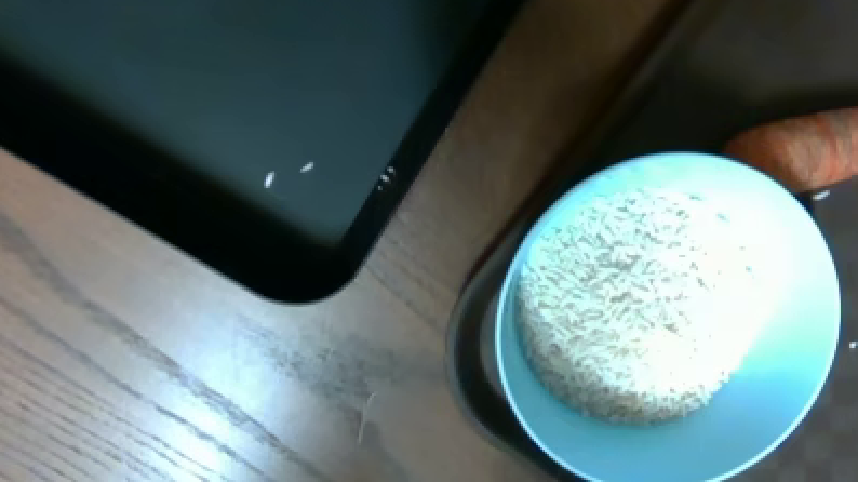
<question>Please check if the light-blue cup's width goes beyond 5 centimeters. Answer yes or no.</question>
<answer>yes</answer>
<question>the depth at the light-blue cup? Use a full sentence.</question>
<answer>The estimated depth of the light-blue cup from the camera is 26.3 centimeters.</answer>
